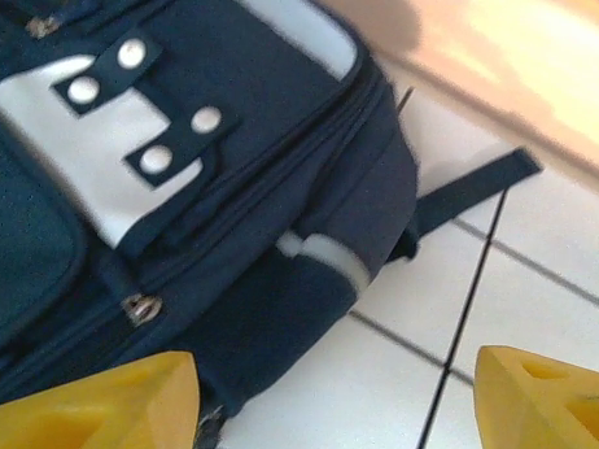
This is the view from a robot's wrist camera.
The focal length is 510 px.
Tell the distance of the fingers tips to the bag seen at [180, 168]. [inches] Around 7.3 in.
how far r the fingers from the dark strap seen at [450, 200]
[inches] Around 11.3 in.
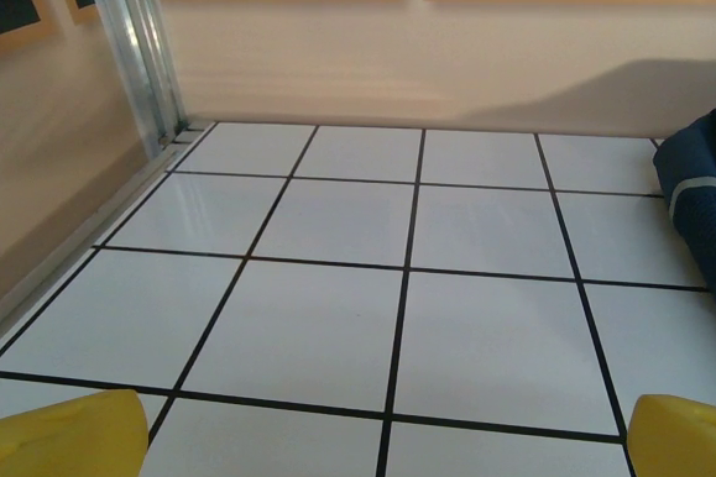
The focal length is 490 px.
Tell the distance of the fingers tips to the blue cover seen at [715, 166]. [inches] Around 11.9 in.
